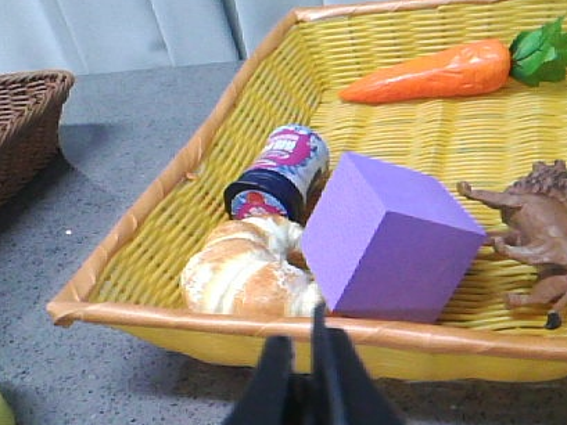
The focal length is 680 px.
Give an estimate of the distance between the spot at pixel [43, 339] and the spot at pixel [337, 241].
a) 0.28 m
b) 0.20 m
b
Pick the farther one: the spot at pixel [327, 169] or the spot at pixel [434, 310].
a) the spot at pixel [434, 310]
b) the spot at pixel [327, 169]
b
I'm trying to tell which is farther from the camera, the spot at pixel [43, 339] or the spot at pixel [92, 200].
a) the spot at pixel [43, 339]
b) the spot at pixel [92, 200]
b
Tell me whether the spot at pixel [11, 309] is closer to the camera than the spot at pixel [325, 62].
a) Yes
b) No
a
